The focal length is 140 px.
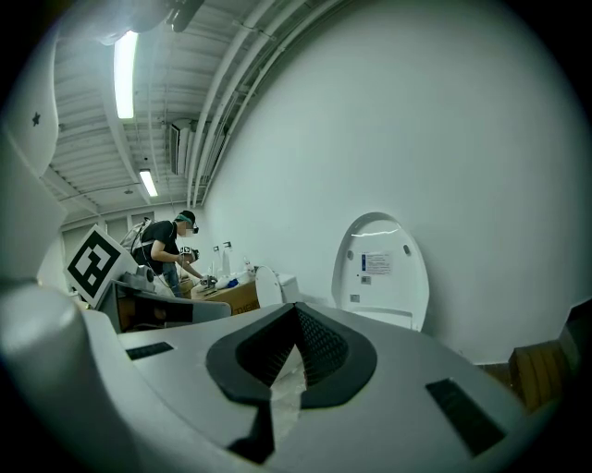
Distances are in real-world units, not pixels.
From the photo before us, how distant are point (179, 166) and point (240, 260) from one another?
2.251 m

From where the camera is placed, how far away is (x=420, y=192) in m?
0.467

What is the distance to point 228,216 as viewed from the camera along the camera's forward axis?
228.7cm

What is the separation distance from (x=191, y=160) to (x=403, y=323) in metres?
3.211

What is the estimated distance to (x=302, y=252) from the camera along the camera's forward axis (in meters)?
1.078

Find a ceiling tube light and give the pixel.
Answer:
[125,74]

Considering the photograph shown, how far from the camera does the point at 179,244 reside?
381.7 cm

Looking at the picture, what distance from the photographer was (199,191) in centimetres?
354.9

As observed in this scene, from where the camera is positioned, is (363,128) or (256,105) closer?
(363,128)

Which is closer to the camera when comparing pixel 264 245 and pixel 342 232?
pixel 342 232

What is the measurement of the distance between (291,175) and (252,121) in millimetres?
1038

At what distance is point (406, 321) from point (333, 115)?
1146 mm

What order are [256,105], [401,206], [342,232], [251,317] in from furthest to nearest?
[256,105] → [342,232] → [401,206] → [251,317]

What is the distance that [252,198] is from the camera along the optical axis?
1542 mm

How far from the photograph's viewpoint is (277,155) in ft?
3.649

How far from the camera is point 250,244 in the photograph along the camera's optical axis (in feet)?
5.817

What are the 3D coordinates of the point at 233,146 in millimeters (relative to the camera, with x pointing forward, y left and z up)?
(1783, 902, 1292)

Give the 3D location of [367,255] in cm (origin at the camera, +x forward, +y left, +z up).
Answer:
(61.3, -34.8, -10.6)
